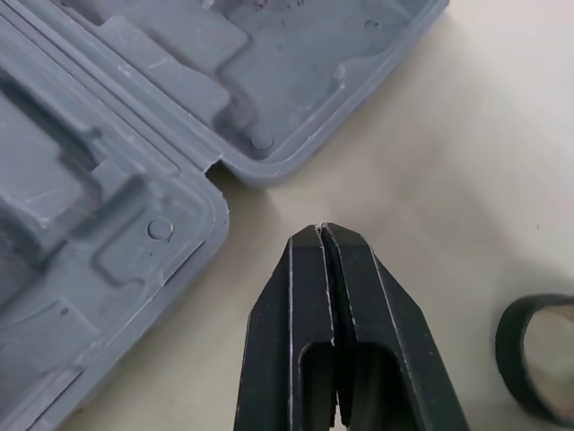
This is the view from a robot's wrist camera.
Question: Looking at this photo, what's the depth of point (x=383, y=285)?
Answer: The distance from the camera to point (x=383, y=285) is 65 mm.

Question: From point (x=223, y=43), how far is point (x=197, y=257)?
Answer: The real-world distance between point (x=223, y=43) and point (x=197, y=257) is approximately 96 mm.

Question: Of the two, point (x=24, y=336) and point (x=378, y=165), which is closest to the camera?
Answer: Measured from the camera, the closer of point (x=24, y=336) and point (x=378, y=165) is point (x=24, y=336).

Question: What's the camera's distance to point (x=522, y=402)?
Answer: The depth of point (x=522, y=402) is 118 mm.

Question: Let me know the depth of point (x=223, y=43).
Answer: The distance between the lens and point (x=223, y=43) is 150 mm.

